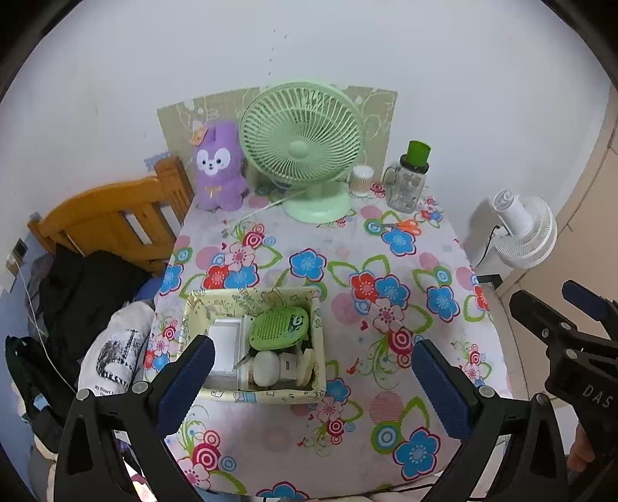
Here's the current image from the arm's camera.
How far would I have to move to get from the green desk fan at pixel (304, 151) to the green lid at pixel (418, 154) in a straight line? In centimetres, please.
27.3 cm.

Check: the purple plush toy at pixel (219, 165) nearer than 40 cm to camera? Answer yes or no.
No.

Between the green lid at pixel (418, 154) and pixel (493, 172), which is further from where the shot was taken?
Pixel (493, 172).

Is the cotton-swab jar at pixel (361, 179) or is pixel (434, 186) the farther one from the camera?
Pixel (434, 186).

